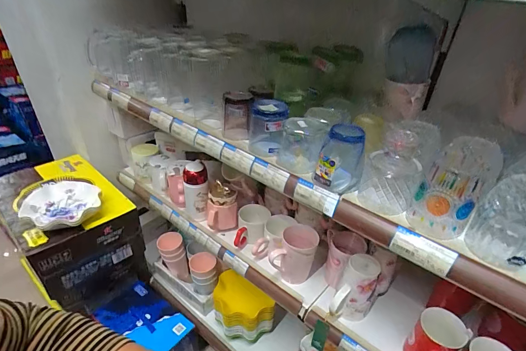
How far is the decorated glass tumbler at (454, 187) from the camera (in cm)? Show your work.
Endpoints: (484, 138), (428, 236)
Actual size ≈ 15.2 cm
Apparent size = √((484 - 428)² + (236 - 138)²) = 113 px
Focal length ≈ 310 px
Depth = focal length × actual size / apparent size = 310 × 15.2 / 113 = 41.7 cm
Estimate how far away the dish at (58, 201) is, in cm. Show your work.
Endpoints: (17, 211), (100, 197)
Actual size ≈ 22.0 cm
Apparent size = √((100 - 17)² + (211 - 197)²) = 84 px
Depth = focal length × actual size / apparent size = 310 × 22.0 / 84 = 81.2 cm
